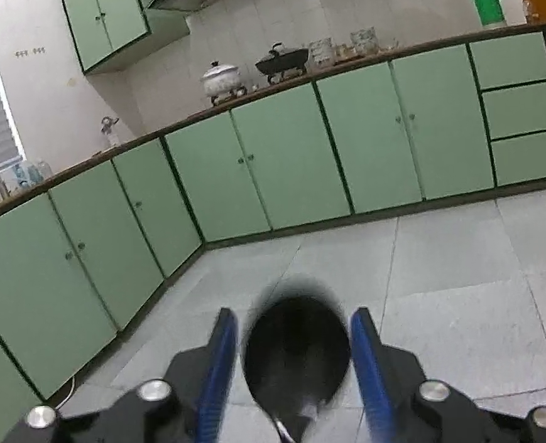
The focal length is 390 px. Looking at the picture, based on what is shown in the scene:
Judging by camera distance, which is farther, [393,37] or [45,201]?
[393,37]

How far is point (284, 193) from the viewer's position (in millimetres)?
2001

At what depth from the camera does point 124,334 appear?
1.636 meters

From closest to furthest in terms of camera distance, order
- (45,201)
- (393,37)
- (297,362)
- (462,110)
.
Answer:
(297,362)
(45,201)
(462,110)
(393,37)

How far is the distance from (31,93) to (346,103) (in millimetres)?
1811

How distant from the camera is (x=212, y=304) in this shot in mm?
1653

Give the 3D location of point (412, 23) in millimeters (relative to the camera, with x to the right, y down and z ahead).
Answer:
(776, -1128, 1873)

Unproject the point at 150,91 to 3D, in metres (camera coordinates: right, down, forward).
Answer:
(-0.909, -0.957, 2.628)

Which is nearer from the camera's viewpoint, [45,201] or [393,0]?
[45,201]

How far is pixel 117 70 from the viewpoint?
2.547 m

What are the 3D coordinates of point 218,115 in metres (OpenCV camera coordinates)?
(-0.287, -0.550, 1.942)

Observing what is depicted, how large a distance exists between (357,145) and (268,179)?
502 millimetres

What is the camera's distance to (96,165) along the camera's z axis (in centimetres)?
164.7

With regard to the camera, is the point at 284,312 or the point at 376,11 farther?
the point at 376,11

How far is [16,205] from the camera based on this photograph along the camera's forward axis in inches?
48.54

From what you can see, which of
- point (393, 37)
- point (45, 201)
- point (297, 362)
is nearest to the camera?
point (297, 362)

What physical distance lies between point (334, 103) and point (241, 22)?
39.30 inches

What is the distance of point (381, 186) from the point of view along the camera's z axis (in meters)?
1.801

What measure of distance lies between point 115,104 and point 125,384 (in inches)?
78.10

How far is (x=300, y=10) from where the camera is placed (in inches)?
80.93

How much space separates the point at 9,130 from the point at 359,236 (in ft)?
6.474

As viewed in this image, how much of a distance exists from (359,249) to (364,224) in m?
0.257

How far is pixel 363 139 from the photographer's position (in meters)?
1.736
